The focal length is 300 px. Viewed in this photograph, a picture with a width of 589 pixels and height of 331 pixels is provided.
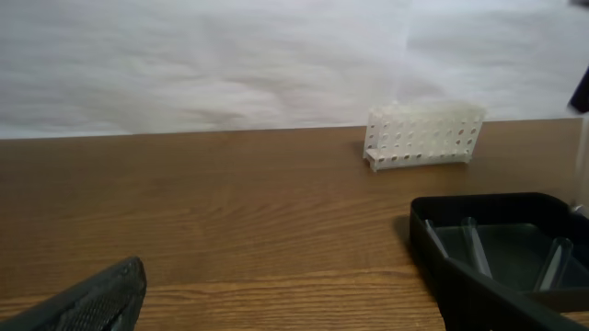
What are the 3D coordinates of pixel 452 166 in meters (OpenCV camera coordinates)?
(0.276, 0.001, 0.499)

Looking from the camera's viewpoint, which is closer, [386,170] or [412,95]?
[386,170]

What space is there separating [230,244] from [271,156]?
217 mm

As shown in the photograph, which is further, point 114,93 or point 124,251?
point 114,93

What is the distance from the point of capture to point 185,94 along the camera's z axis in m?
0.582

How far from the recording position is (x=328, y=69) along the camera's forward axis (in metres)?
0.584

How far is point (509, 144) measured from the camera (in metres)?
0.573

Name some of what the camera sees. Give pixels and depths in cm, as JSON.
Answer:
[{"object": "white wall", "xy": [230, 55], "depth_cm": 55.2}]

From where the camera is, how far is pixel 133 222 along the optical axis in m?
0.380

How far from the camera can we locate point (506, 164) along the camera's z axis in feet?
1.655

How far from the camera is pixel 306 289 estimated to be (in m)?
0.291

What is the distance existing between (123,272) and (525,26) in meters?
0.772

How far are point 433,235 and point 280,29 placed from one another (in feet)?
1.405

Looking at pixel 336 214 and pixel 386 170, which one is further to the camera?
pixel 386 170

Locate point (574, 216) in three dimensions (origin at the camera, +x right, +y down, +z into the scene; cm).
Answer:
(31.8, 5.6, 32.8)

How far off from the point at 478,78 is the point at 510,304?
0.694m

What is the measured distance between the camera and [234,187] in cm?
44.8

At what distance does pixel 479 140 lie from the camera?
59.0 cm
